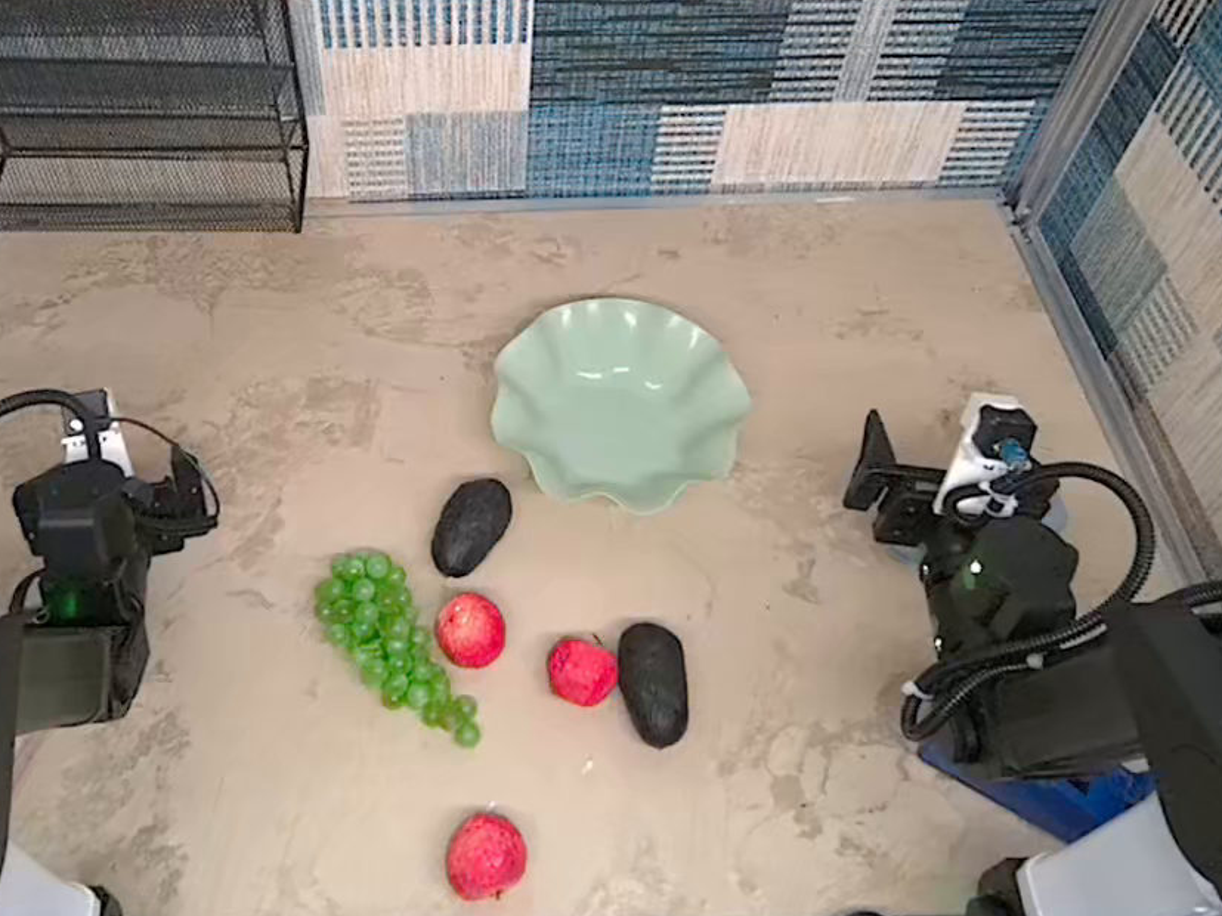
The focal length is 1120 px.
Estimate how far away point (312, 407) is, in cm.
107.0
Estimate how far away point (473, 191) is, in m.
1.258
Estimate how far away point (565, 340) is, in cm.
106.7
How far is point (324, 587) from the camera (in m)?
0.917
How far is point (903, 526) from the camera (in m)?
0.840
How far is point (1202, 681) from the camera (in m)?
0.494
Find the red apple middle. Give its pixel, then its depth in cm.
(470, 628), 87.7 cm
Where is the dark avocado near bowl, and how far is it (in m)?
(473, 519), 0.933 m
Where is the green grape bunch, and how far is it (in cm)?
(364, 602), 88.8 cm
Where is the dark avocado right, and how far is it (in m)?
(653, 683), 0.858 m
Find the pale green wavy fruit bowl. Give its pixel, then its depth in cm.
(615, 404), 103.7 cm
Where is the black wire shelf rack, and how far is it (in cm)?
(82, 65), 112.8 cm
